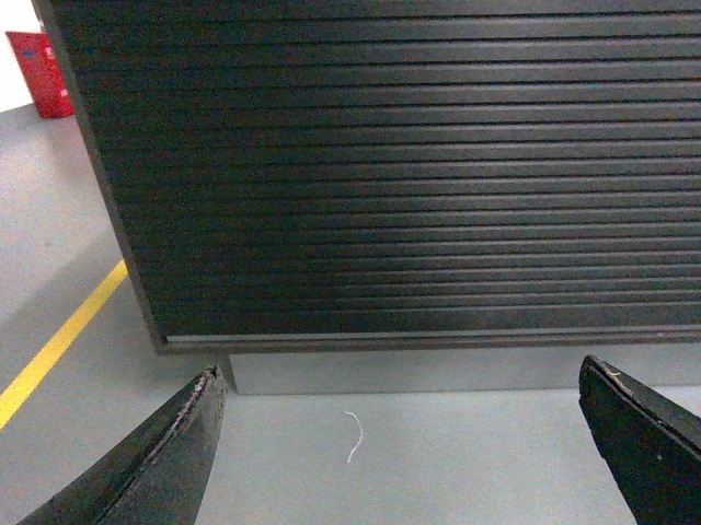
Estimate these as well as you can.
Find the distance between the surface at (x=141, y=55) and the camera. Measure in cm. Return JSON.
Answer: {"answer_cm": 48.3}
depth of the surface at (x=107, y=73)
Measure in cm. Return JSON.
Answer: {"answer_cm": 49.0}
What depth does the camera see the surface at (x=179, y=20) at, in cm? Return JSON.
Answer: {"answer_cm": 47.3}
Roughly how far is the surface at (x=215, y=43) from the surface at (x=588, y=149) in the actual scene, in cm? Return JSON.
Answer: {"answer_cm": 45.3}
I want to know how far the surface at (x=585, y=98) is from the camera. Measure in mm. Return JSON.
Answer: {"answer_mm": 510}
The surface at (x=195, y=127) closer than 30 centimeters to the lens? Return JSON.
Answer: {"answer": false}
